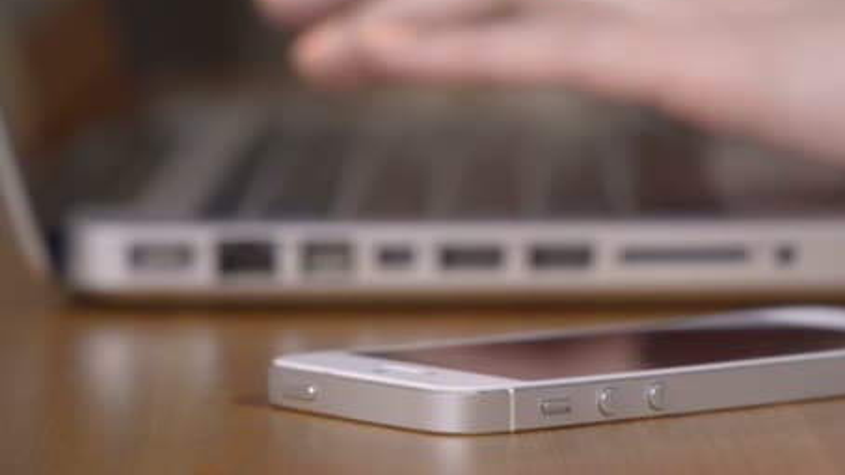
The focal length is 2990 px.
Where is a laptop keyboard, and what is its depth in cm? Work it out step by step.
Position in the image: (466, 174)
Opposite edges: (220, 181), (704, 170)
Apparent size = √((704 − 220)² + (181 − 170)²) = 484 px
True size ≈ 11.4 cm
Distance from the camera = focal length × true size / apparent size = 2990 × 11.4 / 484 = 70.4 cm
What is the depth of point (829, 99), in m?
0.640
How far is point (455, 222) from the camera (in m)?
0.628
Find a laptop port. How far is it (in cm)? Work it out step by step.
Position in the image: (685, 254)
Opposite edges: (622, 256), (749, 254)
Apparent size = √((749 − 622)² + (256 − 254)²) = 127 px
True size ≈ 2.7 cm
Distance from the camera = focal length × true size / apparent size = 2990 × 2.7 / 127 = 63.6 cm
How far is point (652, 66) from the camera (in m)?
0.641
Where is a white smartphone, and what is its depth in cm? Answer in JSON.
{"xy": [633, 369], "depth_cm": 51.1}
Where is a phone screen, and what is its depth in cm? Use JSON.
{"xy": [637, 351], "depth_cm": 52.4}
